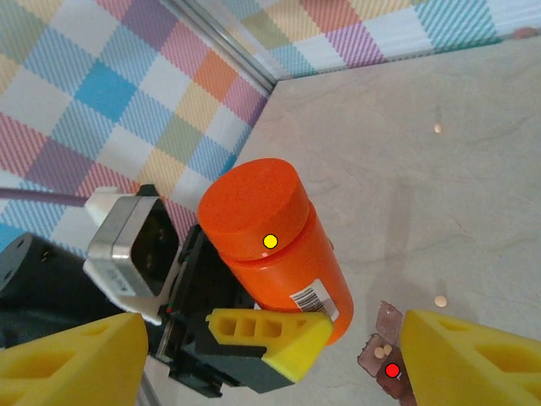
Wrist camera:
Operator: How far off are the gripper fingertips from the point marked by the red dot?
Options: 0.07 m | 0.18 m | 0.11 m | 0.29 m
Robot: 0.29 m
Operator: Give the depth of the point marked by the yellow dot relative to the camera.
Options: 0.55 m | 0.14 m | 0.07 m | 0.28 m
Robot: 0.14 m
